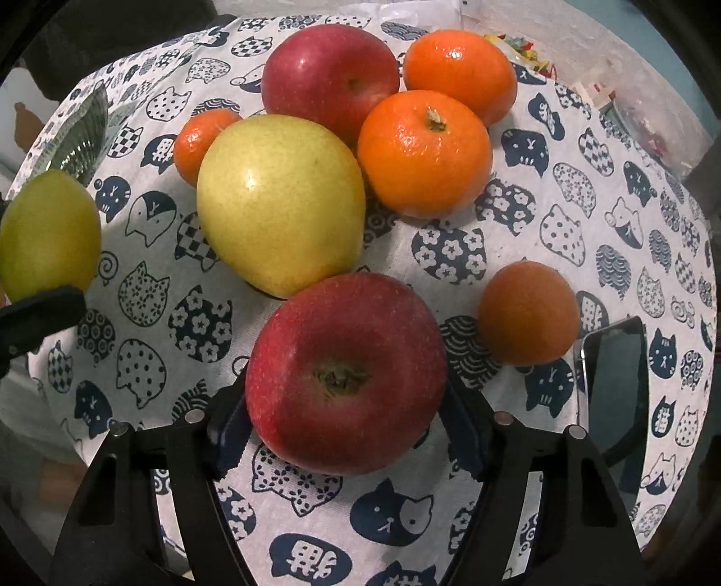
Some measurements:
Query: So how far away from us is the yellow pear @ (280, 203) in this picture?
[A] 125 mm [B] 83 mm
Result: [B]
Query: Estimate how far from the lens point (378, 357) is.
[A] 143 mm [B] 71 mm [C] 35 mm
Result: [B]
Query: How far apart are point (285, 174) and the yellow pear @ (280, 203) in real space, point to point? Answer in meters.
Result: 0.010 m.
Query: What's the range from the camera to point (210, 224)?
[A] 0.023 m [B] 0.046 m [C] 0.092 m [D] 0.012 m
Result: [C]
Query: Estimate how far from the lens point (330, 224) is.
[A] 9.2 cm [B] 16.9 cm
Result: [A]
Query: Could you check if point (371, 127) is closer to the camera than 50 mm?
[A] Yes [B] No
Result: [B]
